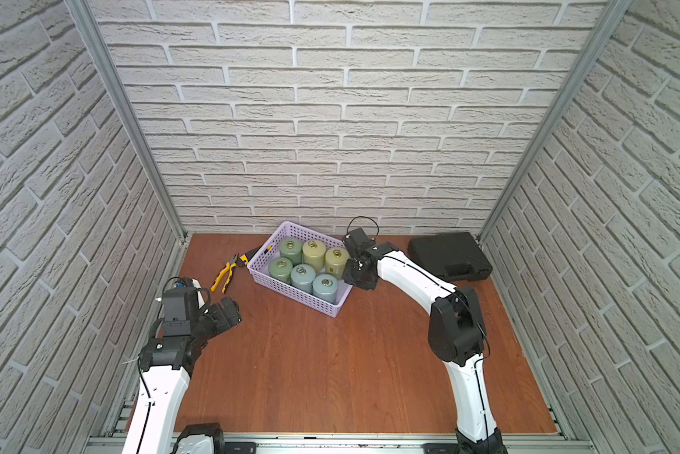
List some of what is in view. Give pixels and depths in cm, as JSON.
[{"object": "lilac perforated plastic basket", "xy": [259, 265], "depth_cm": 108.0}, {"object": "black plastic tool case", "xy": [456, 257], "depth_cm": 108.9}, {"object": "yellow black pliers", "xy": [236, 261], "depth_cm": 112.8}, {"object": "yellow black utility knife", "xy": [245, 258], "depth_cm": 112.9}]
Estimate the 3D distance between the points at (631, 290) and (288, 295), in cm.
84.7
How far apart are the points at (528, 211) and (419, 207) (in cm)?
34.2
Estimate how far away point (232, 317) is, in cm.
71.1
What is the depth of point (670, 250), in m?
0.598
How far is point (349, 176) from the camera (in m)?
1.070
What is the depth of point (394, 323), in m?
0.994
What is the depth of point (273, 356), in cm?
92.4
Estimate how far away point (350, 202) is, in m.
1.152
